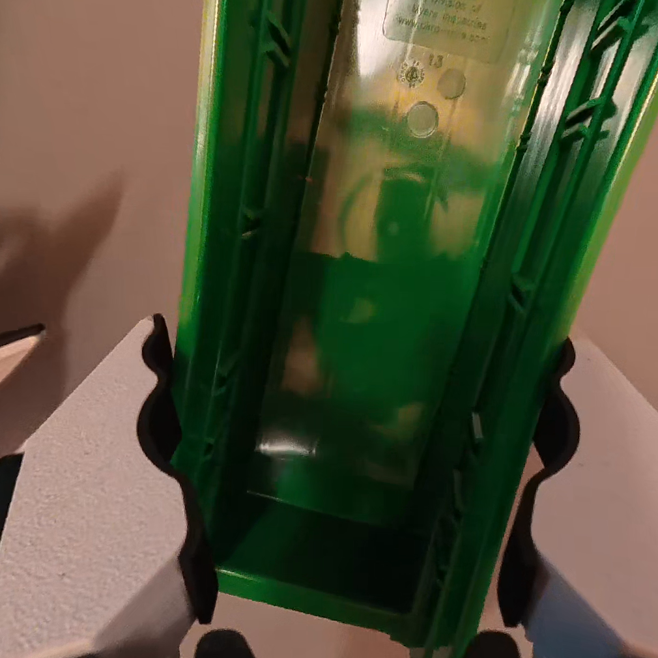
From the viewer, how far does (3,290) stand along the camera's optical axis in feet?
1.011

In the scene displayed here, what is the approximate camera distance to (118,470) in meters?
0.083

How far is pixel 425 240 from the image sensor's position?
7.40 inches

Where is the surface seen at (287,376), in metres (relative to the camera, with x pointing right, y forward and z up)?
(-0.015, 0.208, -0.020)

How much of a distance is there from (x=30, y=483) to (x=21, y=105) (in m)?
0.259

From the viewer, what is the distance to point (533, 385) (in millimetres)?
120

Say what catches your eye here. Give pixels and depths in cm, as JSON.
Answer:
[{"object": "top bin", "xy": [408, 275], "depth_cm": 19.2}]

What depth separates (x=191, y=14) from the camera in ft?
0.812

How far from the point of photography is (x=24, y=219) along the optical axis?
293 millimetres

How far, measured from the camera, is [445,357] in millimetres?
196

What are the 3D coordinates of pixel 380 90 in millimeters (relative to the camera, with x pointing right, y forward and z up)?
(18, 180, 79)

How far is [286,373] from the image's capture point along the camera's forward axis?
208 millimetres
